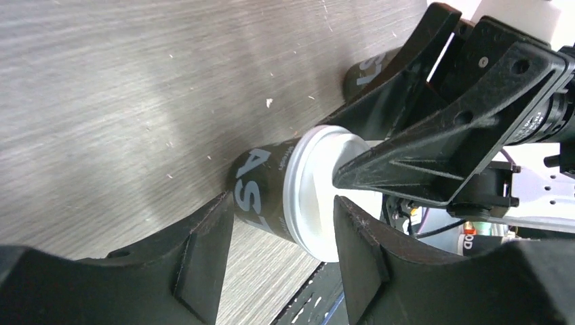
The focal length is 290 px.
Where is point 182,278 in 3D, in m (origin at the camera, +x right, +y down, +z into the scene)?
(-0.028, 0.030, 0.077)

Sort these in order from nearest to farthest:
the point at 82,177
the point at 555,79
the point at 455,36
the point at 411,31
the point at 555,79, the point at 82,177, the point at 455,36, the point at 411,31

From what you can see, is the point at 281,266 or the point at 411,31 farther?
the point at 411,31

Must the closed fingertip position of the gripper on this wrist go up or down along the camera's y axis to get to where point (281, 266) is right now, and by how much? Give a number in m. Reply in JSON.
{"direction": "down", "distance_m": 0.083}

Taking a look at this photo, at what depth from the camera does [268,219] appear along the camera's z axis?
7.69 inches

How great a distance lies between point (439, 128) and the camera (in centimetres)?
16.1

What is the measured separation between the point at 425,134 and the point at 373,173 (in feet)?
0.121

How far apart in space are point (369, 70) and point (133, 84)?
0.245 meters

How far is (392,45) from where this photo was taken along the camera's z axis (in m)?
0.474

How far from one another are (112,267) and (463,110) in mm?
171

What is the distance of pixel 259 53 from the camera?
267 mm

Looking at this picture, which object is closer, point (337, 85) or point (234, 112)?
point (234, 112)

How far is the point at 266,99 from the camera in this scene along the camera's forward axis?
10.79 inches

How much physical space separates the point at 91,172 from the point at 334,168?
5.74 inches

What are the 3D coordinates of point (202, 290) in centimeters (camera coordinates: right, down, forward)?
(-2.8, 4.1, 9.5)

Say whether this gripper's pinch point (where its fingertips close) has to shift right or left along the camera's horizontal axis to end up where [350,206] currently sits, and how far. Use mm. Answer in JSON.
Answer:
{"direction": "right", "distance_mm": 28}

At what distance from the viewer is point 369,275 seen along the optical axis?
8.5cm

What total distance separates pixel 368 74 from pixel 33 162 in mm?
304

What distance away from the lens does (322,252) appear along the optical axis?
0.176 meters

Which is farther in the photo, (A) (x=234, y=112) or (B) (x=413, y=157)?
(A) (x=234, y=112)

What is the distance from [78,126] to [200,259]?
0.131m

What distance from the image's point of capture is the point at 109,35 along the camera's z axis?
179 mm

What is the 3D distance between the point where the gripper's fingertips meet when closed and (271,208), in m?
0.040

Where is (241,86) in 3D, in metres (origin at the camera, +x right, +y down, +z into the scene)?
(-0.040, -0.067, 0.253)

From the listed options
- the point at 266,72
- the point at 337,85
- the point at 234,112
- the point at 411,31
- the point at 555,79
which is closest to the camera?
the point at 555,79

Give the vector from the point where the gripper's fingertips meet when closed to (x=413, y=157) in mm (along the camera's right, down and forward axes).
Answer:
(79, -22, 28)

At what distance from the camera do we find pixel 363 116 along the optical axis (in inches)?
8.53
